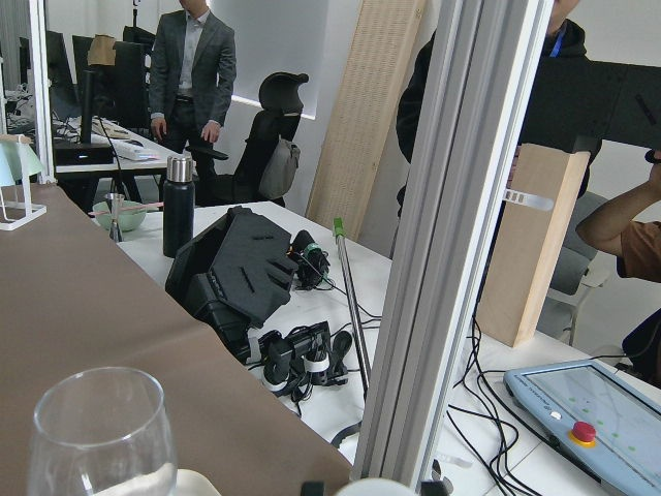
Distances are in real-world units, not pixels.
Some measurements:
**Question:** Estimate the distance that separates pixel <641, 95> and pixel <440, 246>.
**Answer:** 63.0 centimeters.

**Question:** How far does pixel <43, 135> sit from pixel <455, 415>?
**Answer:** 112.8 centimeters.

**Question:** What is the distance between the camera and pixel <513, 35>?
**Answer:** 27.9 centimeters.

**Question:** If you stretched a string from pixel <102, 288> straight to pixel <396, 266>, how long would it be?
**Answer:** 58.2 centimeters.

**Question:** If I'm looking through this camera, how far away is pixel <396, 266>?
**Answer:** 36.8 centimeters.

**Question:** Determine whether pixel <102, 288> is located at a distance greater than 30 centimeters from the camera. Write 1 for yes and 0 for no.
**Answer:** 1

**Question:** what depth is pixel <455, 415> at
**Answer:** 75.7 centimeters.

